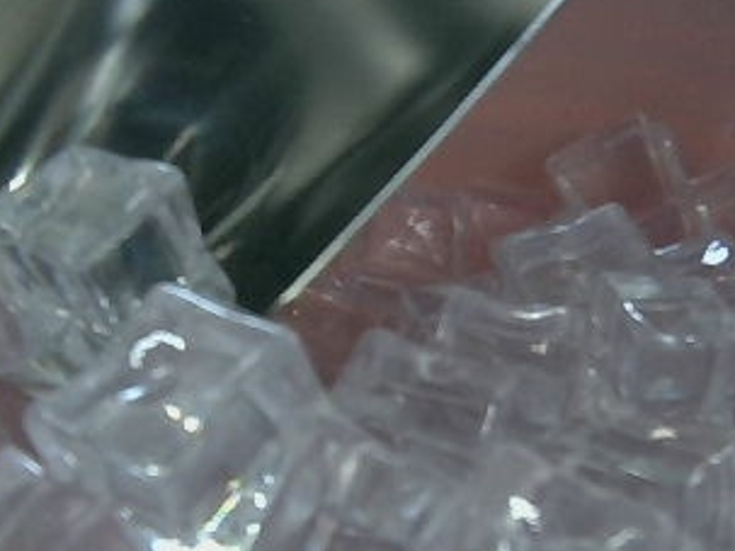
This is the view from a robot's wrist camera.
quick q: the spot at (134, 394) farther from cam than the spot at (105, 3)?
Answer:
Nope.
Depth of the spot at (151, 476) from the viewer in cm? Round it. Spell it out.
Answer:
Twelve centimetres.
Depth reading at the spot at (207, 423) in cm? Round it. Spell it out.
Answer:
Thirteen centimetres.
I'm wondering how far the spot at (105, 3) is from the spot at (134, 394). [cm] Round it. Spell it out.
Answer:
Eight centimetres.
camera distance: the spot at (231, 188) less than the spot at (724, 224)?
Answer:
Yep.
